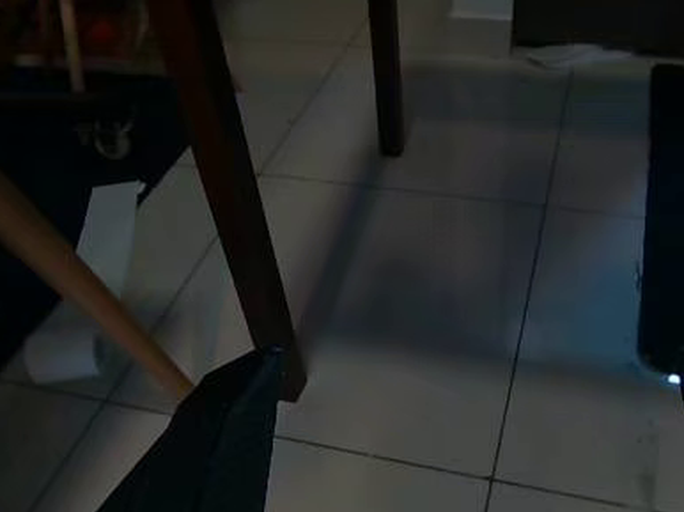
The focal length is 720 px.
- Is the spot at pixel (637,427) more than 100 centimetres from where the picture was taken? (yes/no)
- no
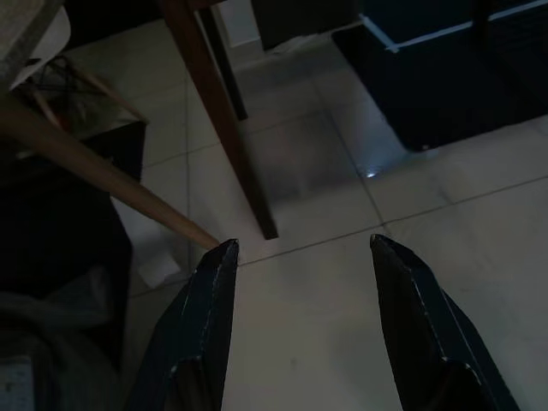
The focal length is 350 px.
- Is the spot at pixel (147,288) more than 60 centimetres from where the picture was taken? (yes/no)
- yes
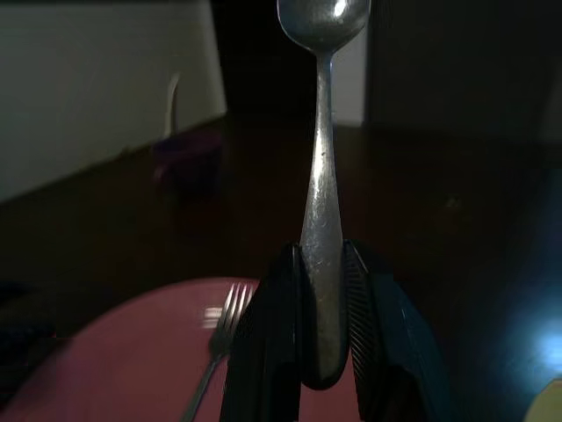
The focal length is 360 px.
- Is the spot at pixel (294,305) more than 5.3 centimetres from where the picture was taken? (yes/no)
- yes
